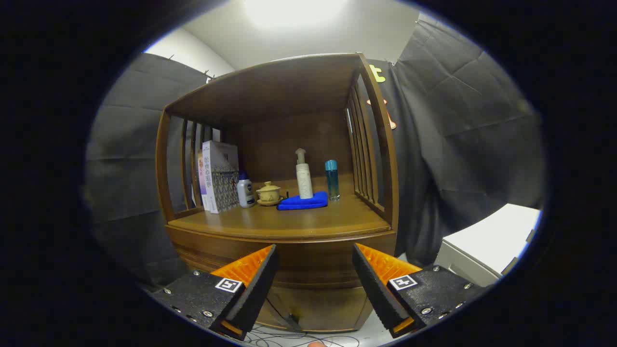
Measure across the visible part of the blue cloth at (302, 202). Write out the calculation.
True span ~ 14.1 cm
Edge pixels: (277, 207), (327, 198)
Apparent span = sqrt((327 - 277)**2 + (207 - 198)**2) = 51 px
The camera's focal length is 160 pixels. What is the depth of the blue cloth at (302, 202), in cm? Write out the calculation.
Depth = focal length * true span / apparent span = 160 * 14.1 / 51 = 44.2 cm
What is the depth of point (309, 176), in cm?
51.2
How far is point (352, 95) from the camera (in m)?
0.357
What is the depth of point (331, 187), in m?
0.488
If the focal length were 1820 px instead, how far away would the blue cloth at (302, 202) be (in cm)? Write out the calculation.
Depth = focal length * true span / apparent span = 1820 * 14.1 / 51 = 503.2 cm
